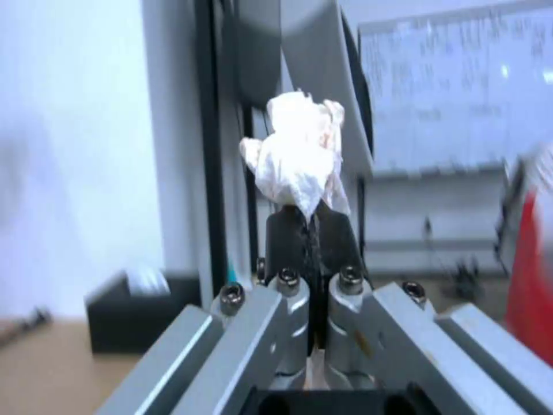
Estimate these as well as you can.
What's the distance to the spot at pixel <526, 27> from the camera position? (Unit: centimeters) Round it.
224 centimeters
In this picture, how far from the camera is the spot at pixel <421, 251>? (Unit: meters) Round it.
2.69 meters
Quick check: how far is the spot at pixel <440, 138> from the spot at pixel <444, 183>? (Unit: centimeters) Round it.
34 centimeters
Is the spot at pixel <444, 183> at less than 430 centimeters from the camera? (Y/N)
Y
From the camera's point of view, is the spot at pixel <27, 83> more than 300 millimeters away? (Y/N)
Y
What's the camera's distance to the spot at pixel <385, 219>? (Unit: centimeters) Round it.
270 centimeters
